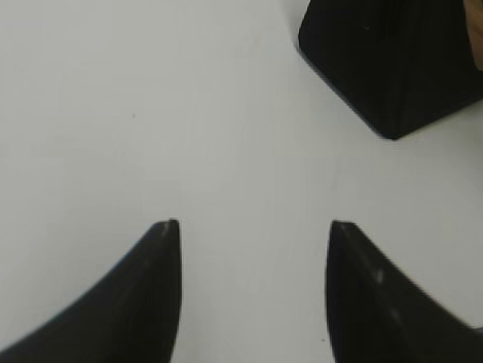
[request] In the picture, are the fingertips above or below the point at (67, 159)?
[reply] In the picture, the fingertips are below the point at (67, 159).
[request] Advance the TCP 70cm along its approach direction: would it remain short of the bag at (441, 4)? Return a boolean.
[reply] false
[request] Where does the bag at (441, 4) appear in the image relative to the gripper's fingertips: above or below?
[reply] In the image, the bag at (441, 4) is above the gripper's fingertips.
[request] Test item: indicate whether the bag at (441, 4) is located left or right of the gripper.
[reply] Looks like right.
